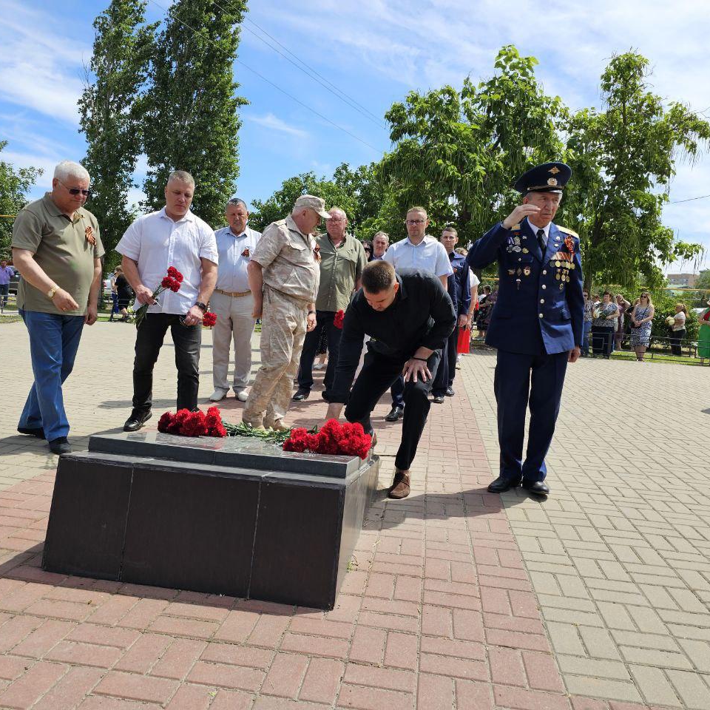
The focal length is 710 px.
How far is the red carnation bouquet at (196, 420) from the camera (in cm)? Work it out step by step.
Edges: (157, 427), (225, 428)
Physical size ≈ 37.0 cm
Size in the image = √((225 − 157)² + (428 − 427)²) = 68 px
Depth = focal length × physical size / size in the image = 710 × 37.0 / 68 = 386.3 cm
